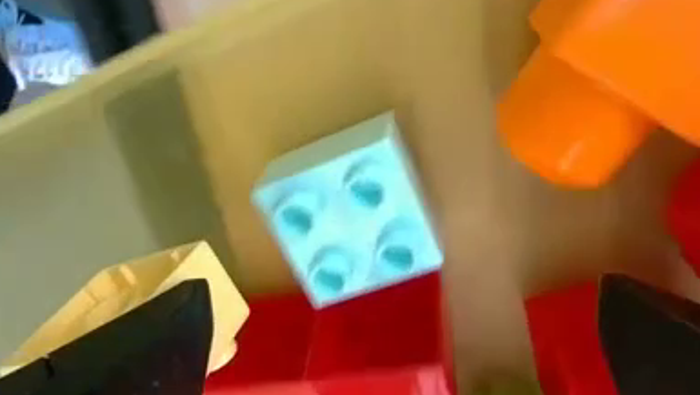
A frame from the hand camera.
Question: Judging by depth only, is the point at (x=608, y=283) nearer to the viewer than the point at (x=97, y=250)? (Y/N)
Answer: Y

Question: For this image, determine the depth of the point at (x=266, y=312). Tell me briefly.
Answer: It's 13.8 centimetres away.

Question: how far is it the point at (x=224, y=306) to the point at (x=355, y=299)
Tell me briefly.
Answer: approx 2.9 centimetres

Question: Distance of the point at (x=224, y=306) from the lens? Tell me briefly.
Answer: 12.1 centimetres, roughly.

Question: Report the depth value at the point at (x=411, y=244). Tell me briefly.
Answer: The depth is 11.5 centimetres.

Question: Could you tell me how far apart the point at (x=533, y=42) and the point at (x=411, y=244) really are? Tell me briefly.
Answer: 4.9 centimetres

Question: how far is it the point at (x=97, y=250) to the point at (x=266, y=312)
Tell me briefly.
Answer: Somewhere around 5.3 centimetres.

